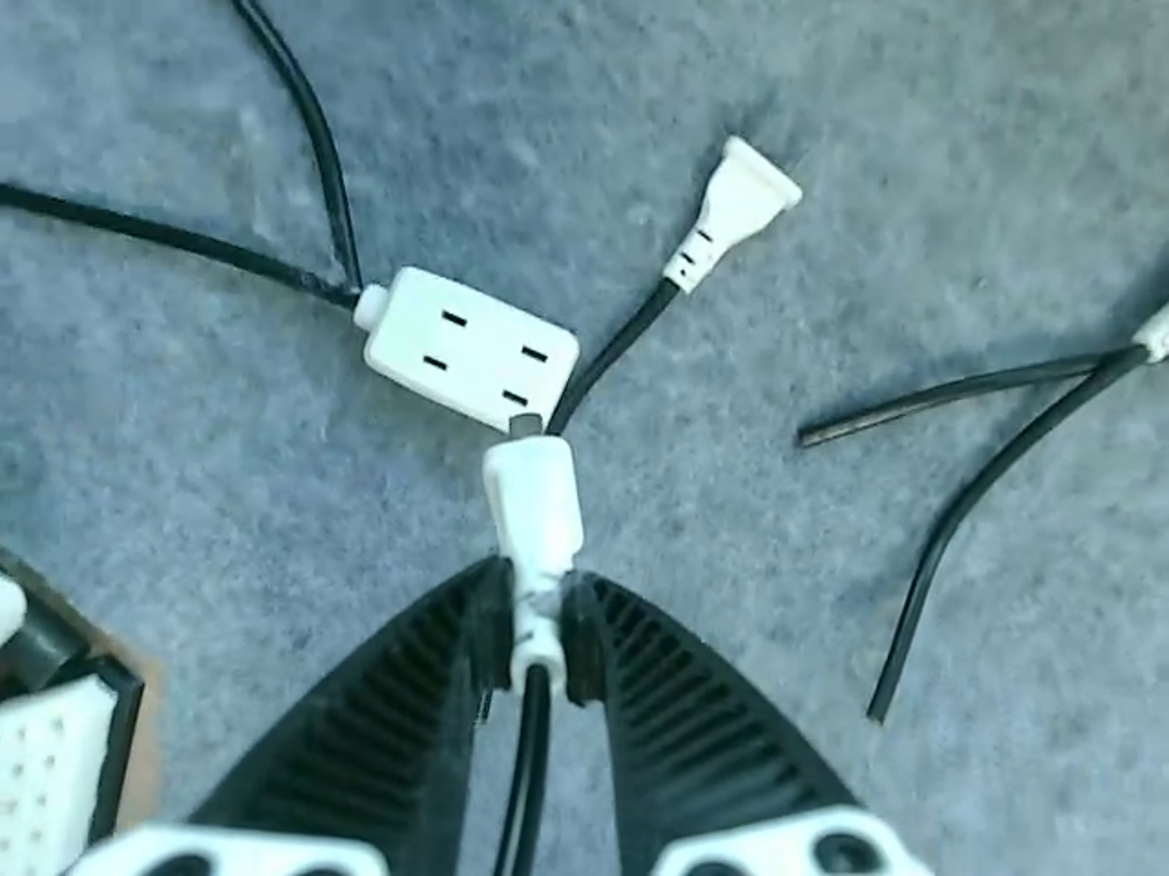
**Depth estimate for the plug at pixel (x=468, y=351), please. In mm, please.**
Approx. 208 mm

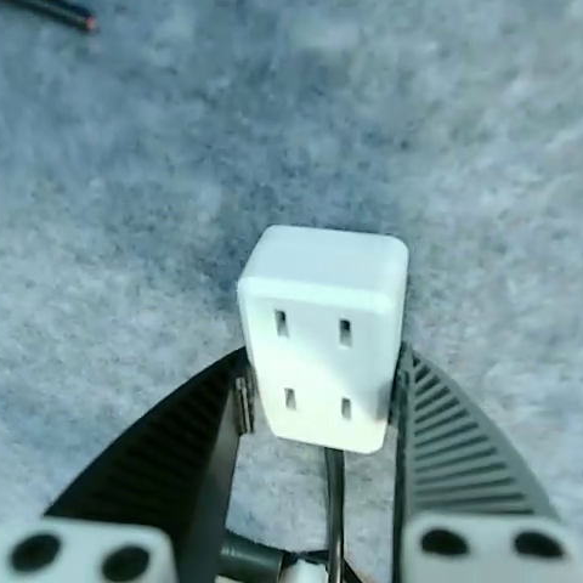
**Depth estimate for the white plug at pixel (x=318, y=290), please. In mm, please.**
Approx. 115 mm

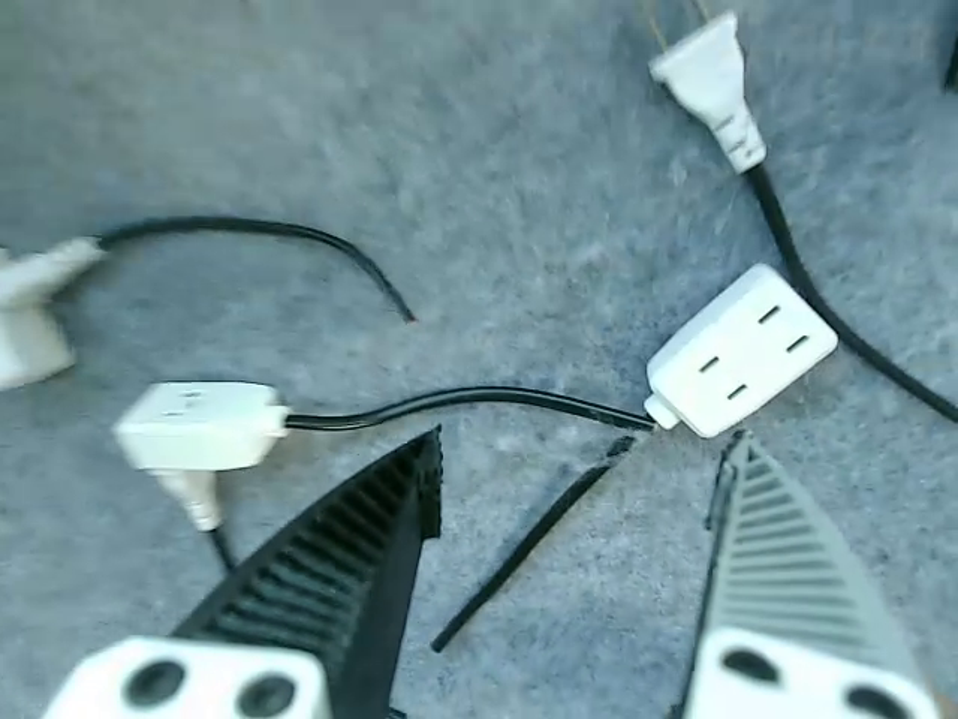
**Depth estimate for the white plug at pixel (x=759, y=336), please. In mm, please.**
Approx. 206 mm

